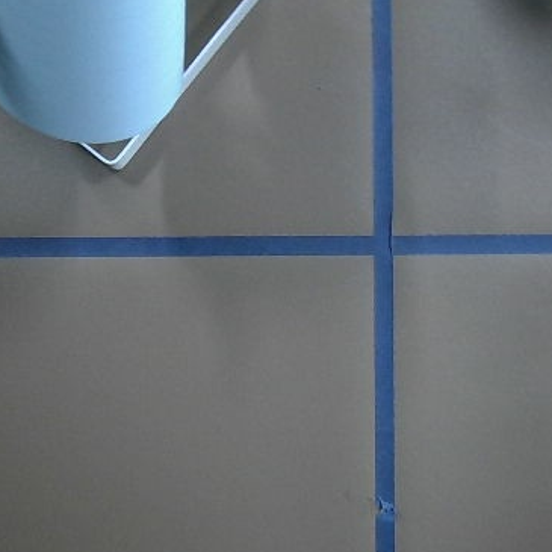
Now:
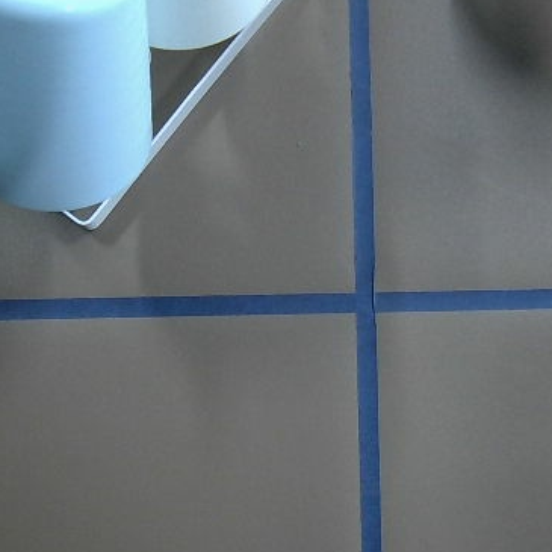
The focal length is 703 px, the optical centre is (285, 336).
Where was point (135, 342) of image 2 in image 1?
[159, 281]
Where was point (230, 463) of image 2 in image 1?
[250, 399]
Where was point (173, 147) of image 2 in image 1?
[198, 87]
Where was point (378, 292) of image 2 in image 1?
[396, 235]
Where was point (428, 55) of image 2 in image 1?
[450, 1]
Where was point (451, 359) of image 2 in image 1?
[465, 301]
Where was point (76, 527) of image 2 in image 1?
[102, 457]
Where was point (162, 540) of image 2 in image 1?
[185, 471]
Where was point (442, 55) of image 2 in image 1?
[463, 1]
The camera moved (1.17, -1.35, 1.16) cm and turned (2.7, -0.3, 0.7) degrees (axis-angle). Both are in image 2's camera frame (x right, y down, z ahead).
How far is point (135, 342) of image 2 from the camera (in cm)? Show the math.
Same point in image 1: (159, 281)
Lens distortion: small
Without the rotation = (159, 281) rotated by (-2.7, 0.3, -0.7) degrees = (163, 316)
Parallax in x = 163 - 135 = 28 px
Pixels from centre = 163 - 285 = -122 px
Depth = (focal length × move right - pixels from centre × move ahead) / parallax = (703 × 1.17 - (-122) × 1.16) / 28 = (822.51 - (-141.52)) / 28 = 964.03 / 28 = 34.4 cm
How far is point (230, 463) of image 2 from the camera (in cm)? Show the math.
Same point in image 1: (250, 399)
Lens distortion: small
Without the rotation = (250, 399) rotated by (-2.7, 0.3, -0.7) degrees = (254, 433)
Parallax in y = 433 - 463 = -30 px
Pixels from centre = 433 - 336 = 97 px
Depth = (focal length × move down - pixels from centre × move ahead) / parallax = (703 × (-1.35) - 97 × 1.16) / (-30) = (-949.05 - 112.52) / (-30) = -1061.57 / (-30) = 35.4 cm
